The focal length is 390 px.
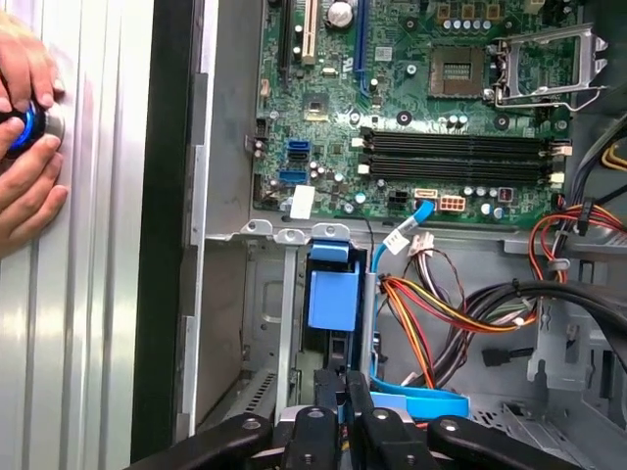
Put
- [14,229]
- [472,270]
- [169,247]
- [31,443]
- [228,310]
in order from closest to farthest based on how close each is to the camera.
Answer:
[169,247]
[228,310]
[472,270]
[14,229]
[31,443]

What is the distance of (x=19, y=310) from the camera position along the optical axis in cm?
37.4

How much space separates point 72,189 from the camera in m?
0.364

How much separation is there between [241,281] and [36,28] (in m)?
0.311

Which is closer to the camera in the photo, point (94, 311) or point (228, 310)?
point (228, 310)

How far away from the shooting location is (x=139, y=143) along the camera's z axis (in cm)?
35.7

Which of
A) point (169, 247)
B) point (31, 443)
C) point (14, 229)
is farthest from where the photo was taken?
point (31, 443)

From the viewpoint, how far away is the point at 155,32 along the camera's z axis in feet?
0.549

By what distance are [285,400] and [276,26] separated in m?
0.288

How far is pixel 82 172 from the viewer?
1.191 feet

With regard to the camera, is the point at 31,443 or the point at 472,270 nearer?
the point at 472,270

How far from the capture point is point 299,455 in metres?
0.091

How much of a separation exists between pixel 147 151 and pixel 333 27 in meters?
0.216

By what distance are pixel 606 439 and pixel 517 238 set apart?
5.66 inches

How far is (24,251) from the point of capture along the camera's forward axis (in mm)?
372

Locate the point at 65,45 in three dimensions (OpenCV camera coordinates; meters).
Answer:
(-0.233, -0.186, 0.363)

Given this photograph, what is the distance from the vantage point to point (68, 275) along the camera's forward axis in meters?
0.367

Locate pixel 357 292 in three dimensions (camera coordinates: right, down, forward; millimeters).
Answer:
(21, 23, 176)

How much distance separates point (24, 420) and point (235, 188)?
1.068ft

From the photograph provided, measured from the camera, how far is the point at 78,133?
0.363m

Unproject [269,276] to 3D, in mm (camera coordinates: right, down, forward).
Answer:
(-36, 30, 338)

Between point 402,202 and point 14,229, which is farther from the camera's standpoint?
point 14,229

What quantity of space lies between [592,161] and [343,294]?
0.768 feet
